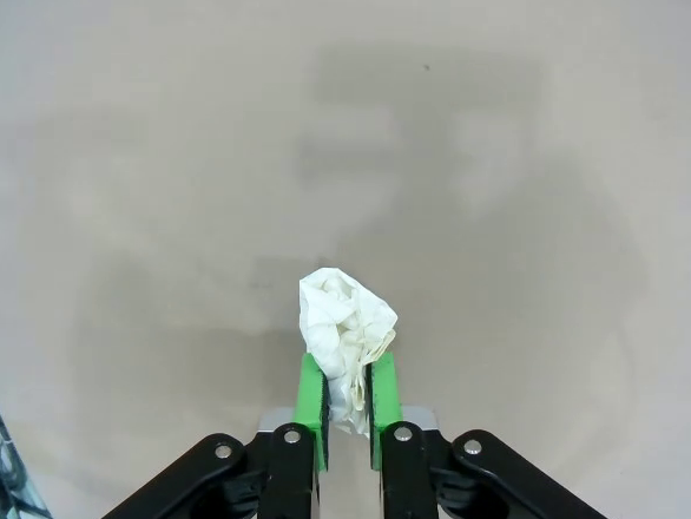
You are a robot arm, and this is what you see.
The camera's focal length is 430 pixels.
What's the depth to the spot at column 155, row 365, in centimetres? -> Approximately 17.4 cm.
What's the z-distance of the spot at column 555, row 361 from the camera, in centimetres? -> Close to 15.3 cm.
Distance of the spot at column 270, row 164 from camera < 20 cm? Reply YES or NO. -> YES
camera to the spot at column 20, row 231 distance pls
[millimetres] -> Looks like 169 mm.
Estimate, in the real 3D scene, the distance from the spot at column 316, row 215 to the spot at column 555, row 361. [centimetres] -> Roughly 10.9 cm in a straight line.
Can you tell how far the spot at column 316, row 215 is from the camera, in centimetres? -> That's 15.1 cm.
